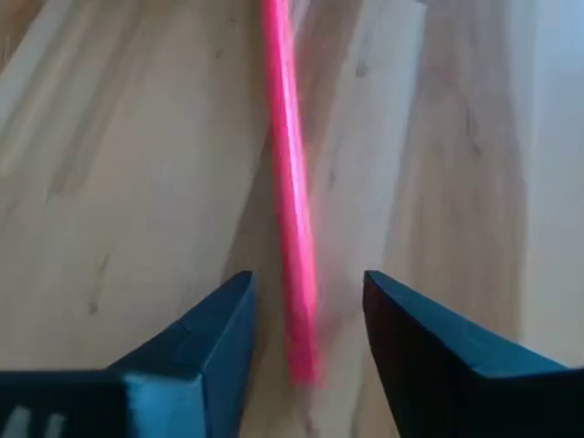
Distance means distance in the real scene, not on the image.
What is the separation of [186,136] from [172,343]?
2.76 inches

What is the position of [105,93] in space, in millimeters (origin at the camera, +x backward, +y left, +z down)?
(-118, 57, -39)

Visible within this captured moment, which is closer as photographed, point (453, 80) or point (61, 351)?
point (61, 351)

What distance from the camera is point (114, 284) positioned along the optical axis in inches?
3.98

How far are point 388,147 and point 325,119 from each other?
0.022 m

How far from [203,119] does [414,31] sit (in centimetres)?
8.2

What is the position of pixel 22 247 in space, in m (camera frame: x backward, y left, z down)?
(-0.101, 0.072, 0.008)

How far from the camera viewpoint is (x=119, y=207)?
4.24 inches

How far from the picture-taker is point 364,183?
0.119 meters

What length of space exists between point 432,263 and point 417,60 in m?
0.071

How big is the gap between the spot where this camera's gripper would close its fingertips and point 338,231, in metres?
0.017

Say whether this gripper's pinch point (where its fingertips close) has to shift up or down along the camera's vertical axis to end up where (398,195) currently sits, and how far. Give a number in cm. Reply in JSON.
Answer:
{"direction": "up", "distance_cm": 2.6}

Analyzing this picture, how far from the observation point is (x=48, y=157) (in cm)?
10.9

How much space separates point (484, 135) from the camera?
0.130 meters

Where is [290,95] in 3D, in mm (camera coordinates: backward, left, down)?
(-122, 1, -38)

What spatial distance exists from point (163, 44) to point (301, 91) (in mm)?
47

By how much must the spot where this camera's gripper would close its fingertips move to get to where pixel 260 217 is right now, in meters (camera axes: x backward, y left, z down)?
(-0.002, 0.015, -0.019)

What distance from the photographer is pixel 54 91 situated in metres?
0.116

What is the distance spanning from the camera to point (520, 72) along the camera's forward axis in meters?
0.140

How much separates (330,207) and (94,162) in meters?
0.069

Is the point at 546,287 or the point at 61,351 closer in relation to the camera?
the point at 61,351

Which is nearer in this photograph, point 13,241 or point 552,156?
point 13,241

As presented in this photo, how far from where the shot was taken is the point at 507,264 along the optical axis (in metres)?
0.117

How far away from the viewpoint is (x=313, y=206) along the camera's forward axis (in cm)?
11.5

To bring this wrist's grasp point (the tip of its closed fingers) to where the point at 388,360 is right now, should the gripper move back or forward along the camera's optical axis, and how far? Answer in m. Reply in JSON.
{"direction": "back", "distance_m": 0.022}
